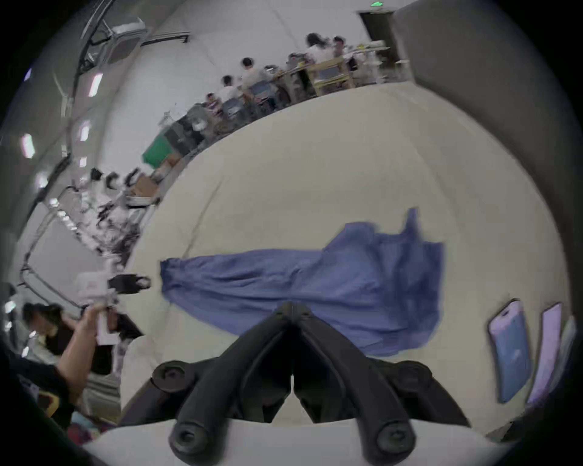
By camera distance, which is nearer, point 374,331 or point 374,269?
point 374,331

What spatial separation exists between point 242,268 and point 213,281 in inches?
3.39

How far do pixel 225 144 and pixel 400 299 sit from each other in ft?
4.182

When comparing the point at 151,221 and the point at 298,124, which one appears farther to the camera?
the point at 151,221

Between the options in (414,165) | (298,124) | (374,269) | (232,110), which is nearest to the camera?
(374,269)

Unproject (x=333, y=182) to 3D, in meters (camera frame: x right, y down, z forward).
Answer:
(0.097, -0.117, 0.381)

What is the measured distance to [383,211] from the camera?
0.286 metres

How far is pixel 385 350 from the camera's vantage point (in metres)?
0.169

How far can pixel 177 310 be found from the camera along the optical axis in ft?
1.215

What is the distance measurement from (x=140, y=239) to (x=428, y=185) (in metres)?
1.496

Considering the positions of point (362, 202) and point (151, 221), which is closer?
point (362, 202)

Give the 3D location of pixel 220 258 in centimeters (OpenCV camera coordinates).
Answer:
(-16.4, 5.7, 37.7)

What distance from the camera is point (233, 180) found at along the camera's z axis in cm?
61.0

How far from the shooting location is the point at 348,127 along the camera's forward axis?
50.5 centimetres

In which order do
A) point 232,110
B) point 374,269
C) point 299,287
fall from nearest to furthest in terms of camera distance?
point 374,269 < point 299,287 < point 232,110

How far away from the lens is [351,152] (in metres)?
0.416

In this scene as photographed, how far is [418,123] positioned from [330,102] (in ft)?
1.773

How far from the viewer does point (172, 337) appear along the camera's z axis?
33.2cm

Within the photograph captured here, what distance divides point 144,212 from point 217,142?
1856 millimetres

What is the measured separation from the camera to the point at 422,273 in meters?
0.188

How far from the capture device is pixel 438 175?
26.6 cm

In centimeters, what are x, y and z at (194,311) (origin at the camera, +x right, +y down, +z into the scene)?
(-22.6, 18.3, 33.7)

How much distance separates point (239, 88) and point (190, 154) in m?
3.527
